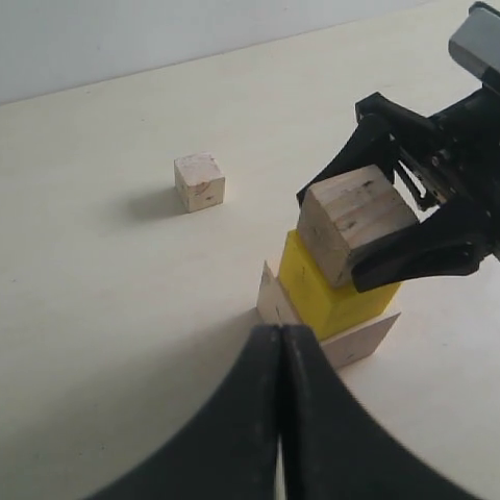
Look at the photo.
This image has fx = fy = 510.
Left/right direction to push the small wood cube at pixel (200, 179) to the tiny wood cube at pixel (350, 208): right.
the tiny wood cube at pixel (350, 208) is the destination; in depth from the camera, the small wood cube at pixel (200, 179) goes closer
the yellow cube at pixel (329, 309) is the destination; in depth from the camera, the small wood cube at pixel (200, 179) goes closer
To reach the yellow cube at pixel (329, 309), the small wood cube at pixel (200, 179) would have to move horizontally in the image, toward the right.
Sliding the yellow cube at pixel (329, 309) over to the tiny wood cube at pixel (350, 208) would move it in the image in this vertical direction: up.
